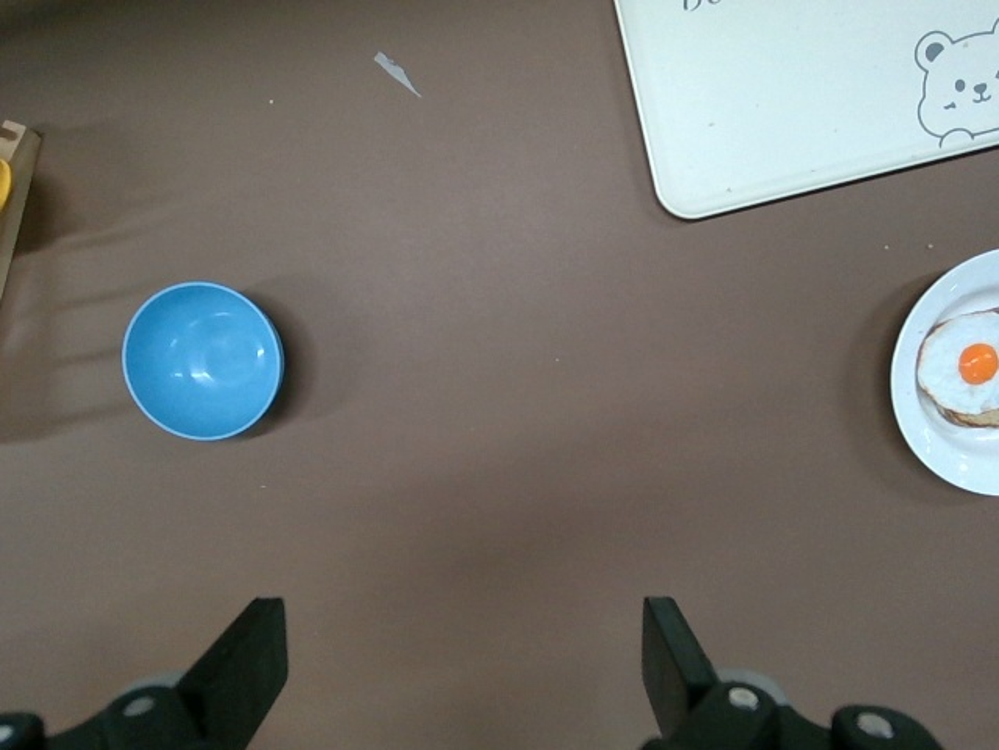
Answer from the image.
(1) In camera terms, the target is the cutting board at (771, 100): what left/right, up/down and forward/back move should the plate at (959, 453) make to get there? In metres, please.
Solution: 0.175 m left, then 0.317 m up, then 0.010 m back
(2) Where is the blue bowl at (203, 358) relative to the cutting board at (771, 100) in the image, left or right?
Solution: Left
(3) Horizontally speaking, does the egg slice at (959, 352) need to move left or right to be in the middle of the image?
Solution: Left
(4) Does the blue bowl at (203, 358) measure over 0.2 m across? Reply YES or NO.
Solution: NO
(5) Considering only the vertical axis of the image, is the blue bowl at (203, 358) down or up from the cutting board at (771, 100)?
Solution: Down
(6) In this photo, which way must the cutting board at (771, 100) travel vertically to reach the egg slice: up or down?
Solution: Down
